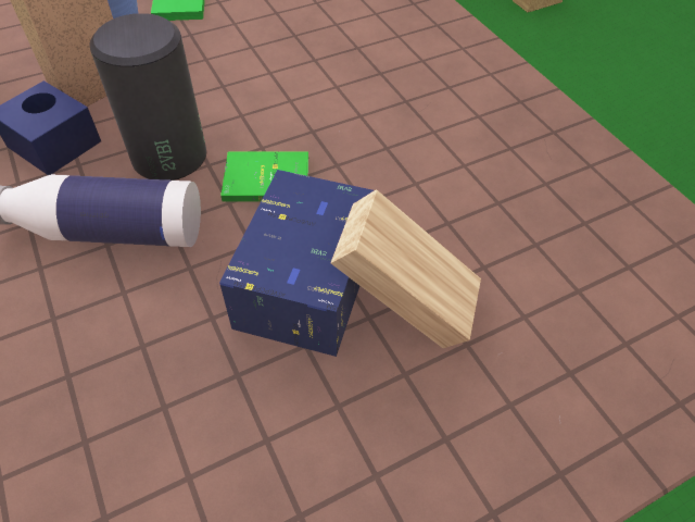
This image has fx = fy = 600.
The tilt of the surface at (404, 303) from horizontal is 90 degrees.
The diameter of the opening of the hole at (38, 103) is 2.9 centimeters.
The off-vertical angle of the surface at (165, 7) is 89 degrees.
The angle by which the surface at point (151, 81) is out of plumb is 0 degrees.
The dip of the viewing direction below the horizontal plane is 52 degrees.
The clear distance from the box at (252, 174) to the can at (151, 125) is 2.0 centimeters.
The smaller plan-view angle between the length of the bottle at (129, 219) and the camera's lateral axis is 3 degrees.
